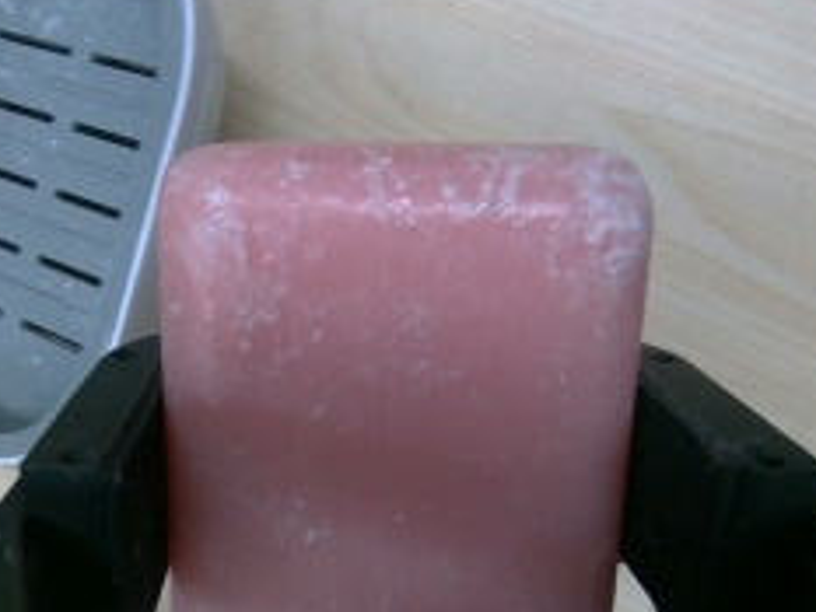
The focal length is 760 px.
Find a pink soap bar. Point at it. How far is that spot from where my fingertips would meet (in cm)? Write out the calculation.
Where the fingertips would meet: pixel (381, 386), depth ≈ 11.2 cm
Pink soap bar: pixel (408, 281), depth ≈ 7.4 cm
Ahead = object depth - fingertip depth = 7.4 - 11.2 = -3.8 cm
Right of the fingertips ≈ 0.0 cm
Down from the fingertips ≈ -1.2 cm
Total distance = √(ahead² + right² + down²) = √((-3.8)² + 0.0² + (-1.2)²) = 4.0 cm
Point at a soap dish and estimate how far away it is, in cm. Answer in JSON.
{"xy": [5, 85], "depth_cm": 18.9}
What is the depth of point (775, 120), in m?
0.191
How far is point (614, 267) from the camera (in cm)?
7.2
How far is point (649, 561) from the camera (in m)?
0.081
